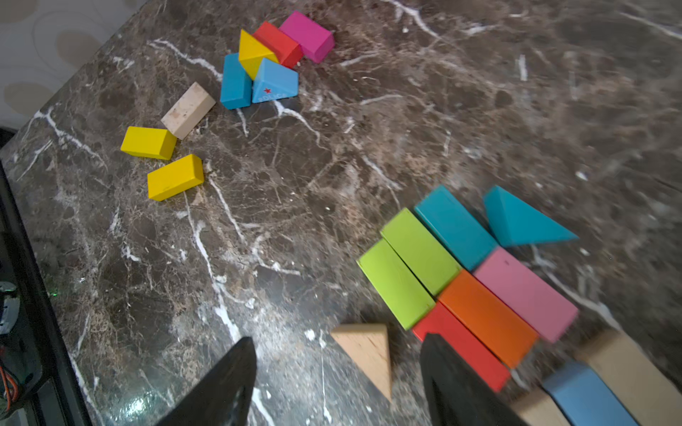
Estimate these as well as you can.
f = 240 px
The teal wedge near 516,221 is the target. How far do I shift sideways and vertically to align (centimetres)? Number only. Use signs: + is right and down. 12.1, -0.8
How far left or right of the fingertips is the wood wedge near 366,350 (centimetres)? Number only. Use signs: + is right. 1.7
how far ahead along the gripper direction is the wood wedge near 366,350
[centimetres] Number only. 4.7
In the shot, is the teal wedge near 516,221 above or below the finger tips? above
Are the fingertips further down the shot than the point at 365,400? no
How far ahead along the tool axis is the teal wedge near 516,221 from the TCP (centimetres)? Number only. 8.4
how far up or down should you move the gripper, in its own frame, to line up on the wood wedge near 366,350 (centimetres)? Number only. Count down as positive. 6.9
